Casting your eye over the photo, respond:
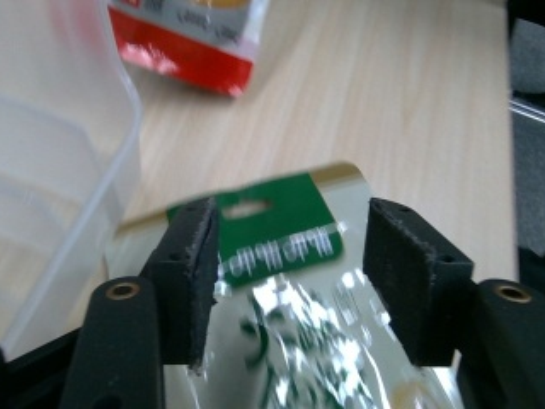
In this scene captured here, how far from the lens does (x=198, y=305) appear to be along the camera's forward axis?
0.075m

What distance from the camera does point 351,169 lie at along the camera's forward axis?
7.78 inches

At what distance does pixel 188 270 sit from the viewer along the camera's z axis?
0.234 ft

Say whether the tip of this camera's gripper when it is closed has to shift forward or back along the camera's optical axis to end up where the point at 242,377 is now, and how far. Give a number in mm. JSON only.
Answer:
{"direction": "forward", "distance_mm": 22}

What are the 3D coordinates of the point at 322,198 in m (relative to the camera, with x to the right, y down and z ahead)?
(0.024, -0.003, 0.182)

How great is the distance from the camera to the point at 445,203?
203 mm

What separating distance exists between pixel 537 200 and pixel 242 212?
114.9cm

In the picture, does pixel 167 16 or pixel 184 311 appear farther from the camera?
pixel 167 16

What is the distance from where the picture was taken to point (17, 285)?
14.9 centimetres

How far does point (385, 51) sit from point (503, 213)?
12.9cm

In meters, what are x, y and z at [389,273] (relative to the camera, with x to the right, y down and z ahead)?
(0.028, 0.017, 0.089)

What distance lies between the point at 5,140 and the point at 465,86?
0.277 metres

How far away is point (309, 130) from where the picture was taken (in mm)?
212

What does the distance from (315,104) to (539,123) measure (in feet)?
4.183

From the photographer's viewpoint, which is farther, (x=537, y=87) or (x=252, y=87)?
(x=537, y=87)

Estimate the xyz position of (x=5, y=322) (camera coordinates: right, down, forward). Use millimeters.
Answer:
(-106, 47, 142)

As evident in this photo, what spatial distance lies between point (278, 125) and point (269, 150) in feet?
0.062

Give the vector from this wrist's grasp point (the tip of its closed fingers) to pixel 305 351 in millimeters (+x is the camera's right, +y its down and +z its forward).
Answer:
(7, 52, 34)

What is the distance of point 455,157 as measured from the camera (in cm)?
22.0

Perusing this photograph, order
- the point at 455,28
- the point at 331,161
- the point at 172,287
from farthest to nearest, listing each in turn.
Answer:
the point at 455,28 > the point at 331,161 > the point at 172,287

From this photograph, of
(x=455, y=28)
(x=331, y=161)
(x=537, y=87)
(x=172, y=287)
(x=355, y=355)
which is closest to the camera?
(x=172, y=287)

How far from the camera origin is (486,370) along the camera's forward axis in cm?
6.6

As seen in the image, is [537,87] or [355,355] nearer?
[355,355]

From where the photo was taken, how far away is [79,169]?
177mm

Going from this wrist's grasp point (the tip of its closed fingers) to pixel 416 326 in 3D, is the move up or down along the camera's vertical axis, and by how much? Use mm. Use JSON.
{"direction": "down", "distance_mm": 19}

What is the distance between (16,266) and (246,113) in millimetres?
136

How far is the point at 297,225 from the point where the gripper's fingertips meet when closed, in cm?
6.0
